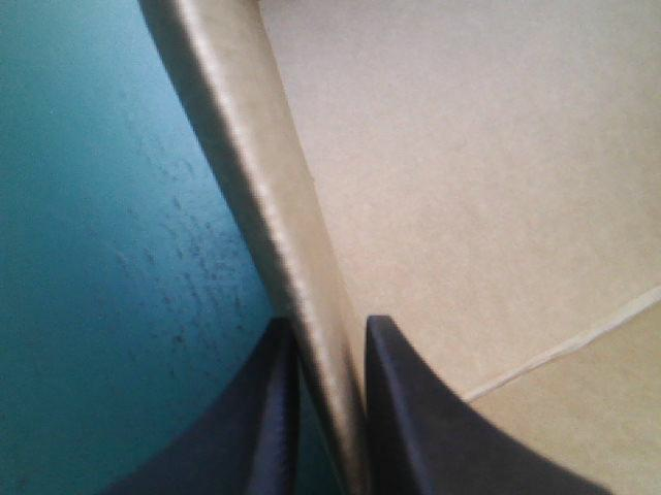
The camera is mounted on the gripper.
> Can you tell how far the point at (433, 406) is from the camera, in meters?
Roughly 0.079 m from the viewpoint.
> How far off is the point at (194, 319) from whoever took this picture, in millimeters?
309 mm.
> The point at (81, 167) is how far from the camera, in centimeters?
About 31.6 cm from the camera.
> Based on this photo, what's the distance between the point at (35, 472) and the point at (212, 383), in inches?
~4.1 in
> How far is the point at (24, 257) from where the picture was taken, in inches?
About 12.0 in from the camera.
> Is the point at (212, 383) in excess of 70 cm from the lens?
No
